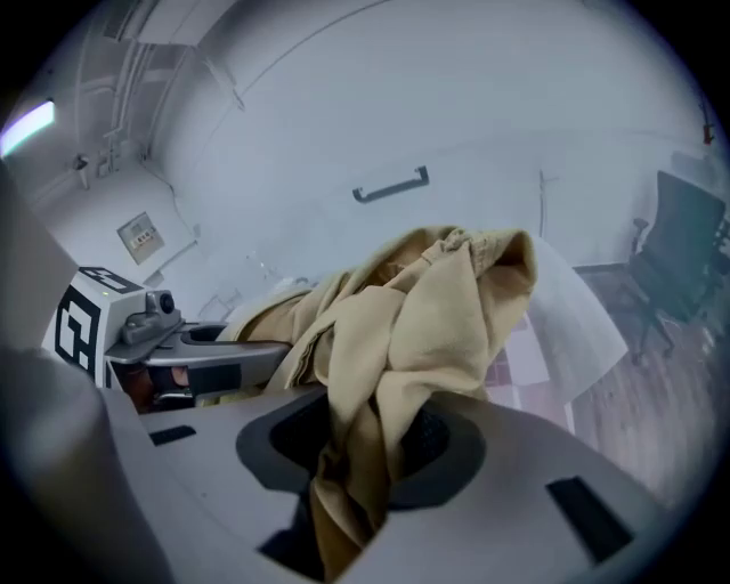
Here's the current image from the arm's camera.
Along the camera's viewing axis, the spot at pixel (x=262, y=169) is 36.9 cm out.
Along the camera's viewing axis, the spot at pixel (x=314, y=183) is 37.3 cm out.
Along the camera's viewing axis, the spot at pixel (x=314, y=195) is 39.6 cm out.
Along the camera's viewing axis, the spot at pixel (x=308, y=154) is 32.3 cm out.
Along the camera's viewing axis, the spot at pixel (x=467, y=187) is 29.6 cm out.
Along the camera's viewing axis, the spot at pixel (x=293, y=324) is 13.7 cm out.
